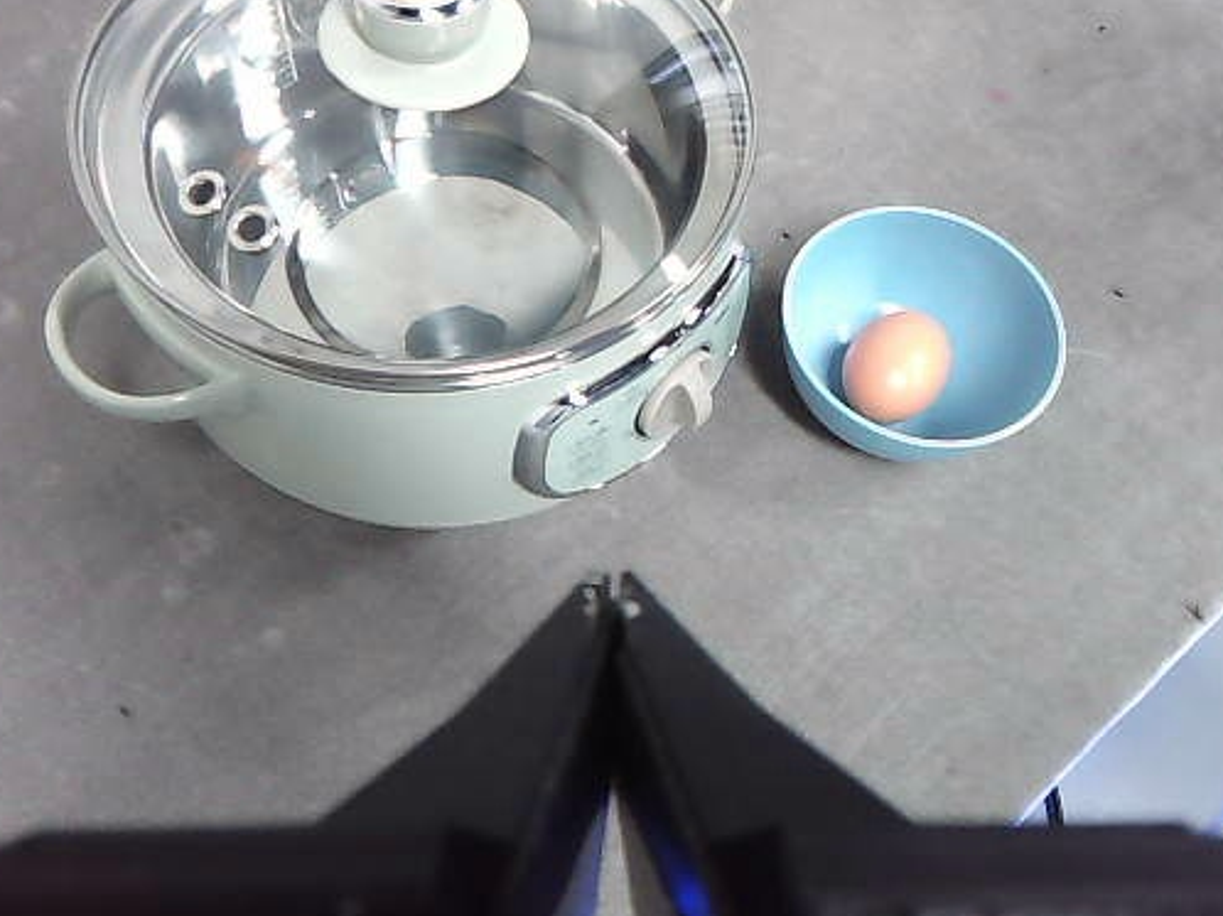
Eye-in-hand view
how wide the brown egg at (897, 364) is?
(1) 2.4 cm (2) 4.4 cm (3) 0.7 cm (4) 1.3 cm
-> (2) 4.4 cm
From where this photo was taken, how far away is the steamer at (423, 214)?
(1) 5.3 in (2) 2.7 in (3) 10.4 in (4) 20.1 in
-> (4) 20.1 in
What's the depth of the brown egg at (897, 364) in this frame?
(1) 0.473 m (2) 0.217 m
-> (1) 0.473 m
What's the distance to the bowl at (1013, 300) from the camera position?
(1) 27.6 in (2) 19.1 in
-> (2) 19.1 in
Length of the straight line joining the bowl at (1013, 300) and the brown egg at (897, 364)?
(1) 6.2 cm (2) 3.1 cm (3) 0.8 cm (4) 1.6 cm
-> (1) 6.2 cm
